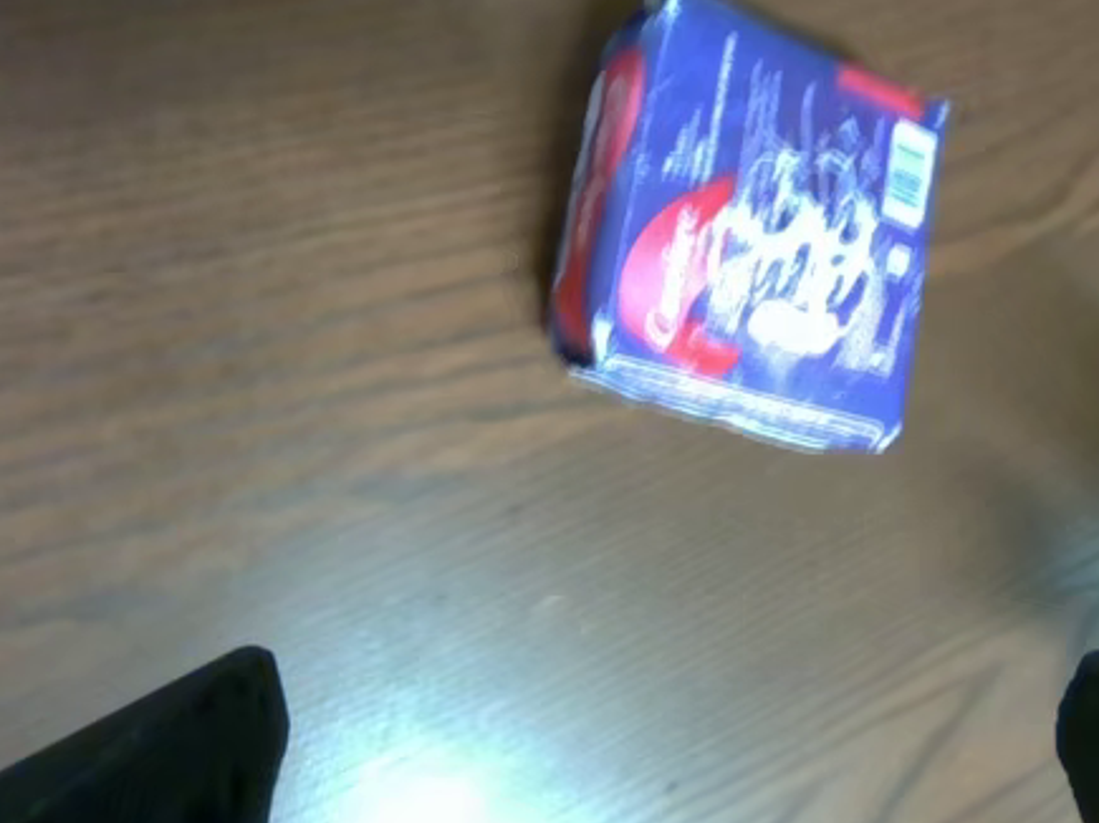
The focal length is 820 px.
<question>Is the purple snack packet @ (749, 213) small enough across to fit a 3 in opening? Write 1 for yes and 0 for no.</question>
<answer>0</answer>
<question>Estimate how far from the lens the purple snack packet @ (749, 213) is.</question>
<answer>25.4 cm</answer>
